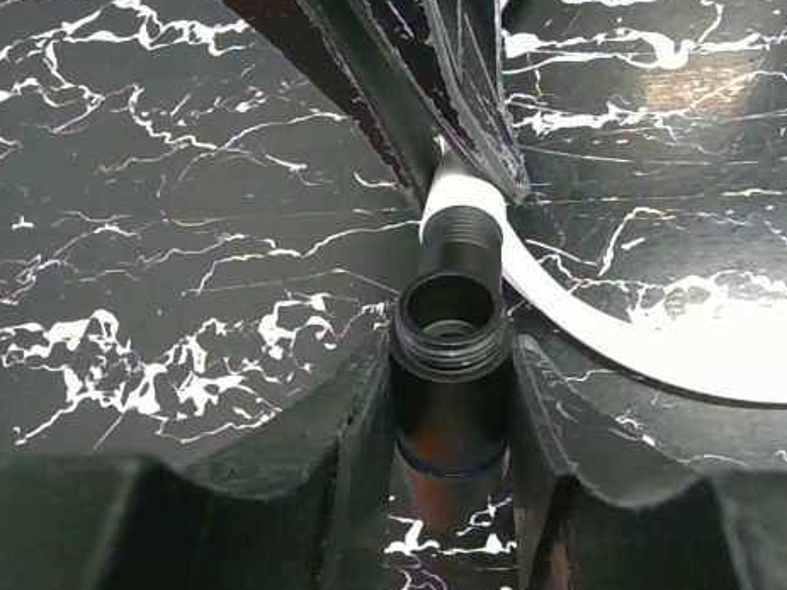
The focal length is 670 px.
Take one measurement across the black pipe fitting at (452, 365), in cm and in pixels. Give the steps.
Real span ≈ 7.4 cm
Edge pixels: (446, 210), (459, 526)
Apparent span = √((459 - 446)² + (526 - 210)²) = 316 px
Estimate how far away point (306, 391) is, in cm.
33.8
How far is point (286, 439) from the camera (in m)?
0.09
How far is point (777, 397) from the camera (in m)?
0.27
